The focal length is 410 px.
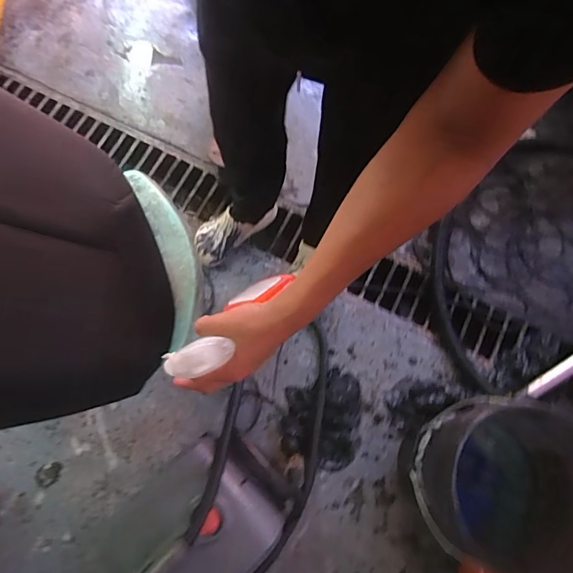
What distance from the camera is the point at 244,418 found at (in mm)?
1136

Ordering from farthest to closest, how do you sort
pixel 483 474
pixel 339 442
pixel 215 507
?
1. pixel 339 442
2. pixel 483 474
3. pixel 215 507

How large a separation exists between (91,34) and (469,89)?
5.751 feet

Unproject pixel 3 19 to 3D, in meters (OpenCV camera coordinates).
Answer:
(-1.092, -1.026, 1.581)

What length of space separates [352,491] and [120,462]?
24.79 inches

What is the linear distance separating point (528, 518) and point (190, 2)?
1.95 metres

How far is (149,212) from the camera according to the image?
0.85m

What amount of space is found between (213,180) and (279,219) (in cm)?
26.6

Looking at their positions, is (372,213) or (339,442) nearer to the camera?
(372,213)

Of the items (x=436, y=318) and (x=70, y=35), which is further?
(x=70, y=35)

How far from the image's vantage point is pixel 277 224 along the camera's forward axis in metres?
1.37

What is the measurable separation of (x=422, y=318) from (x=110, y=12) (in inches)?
64.08

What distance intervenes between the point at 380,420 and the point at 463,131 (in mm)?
976

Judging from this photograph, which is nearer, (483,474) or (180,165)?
(483,474)

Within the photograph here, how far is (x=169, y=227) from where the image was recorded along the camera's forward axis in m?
0.85

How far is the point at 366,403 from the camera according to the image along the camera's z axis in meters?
1.18

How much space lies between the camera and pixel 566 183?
1.52 metres

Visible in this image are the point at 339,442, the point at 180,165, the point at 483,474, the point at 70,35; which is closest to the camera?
the point at 483,474

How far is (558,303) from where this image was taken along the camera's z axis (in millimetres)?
1303

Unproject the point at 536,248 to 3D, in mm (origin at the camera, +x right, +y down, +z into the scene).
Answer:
(817, -123, 1392)

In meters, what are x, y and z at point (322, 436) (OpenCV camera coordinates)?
(0.098, 0.409, 1.126)

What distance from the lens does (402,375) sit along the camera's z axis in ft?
3.95

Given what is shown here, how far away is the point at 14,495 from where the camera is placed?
42.30 inches
